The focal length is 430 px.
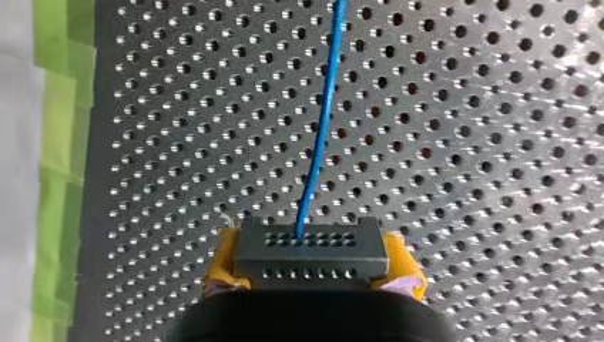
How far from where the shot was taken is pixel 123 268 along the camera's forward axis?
1.243 feet

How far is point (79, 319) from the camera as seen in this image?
0.402 m

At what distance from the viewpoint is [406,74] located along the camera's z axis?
28.5cm

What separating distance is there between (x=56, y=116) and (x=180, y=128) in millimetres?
106

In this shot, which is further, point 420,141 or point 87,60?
point 87,60

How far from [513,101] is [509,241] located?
0.321 feet

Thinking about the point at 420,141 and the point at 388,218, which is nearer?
the point at 420,141

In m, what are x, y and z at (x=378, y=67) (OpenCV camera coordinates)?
(0.050, -0.077, 0.287)

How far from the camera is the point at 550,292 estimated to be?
30.8cm

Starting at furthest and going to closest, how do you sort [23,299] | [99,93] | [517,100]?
[23,299] → [99,93] → [517,100]

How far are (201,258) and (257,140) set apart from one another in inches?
4.51

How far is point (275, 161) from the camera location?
1.049 feet

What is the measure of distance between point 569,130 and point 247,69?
21.7 centimetres

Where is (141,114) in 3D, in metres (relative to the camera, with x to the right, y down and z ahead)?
(-0.124, -0.052, 0.329)

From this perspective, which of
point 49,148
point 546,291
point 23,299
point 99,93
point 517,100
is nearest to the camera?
point 517,100

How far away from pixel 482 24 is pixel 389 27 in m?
0.056

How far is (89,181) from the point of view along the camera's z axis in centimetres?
35.6

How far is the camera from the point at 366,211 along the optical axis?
31.8 centimetres

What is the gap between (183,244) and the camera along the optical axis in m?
0.356

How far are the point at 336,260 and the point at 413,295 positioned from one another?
24mm

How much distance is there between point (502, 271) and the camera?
310 millimetres

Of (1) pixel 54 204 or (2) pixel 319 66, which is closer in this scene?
(2) pixel 319 66

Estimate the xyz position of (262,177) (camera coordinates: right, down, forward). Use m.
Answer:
(-0.031, -0.004, 0.325)
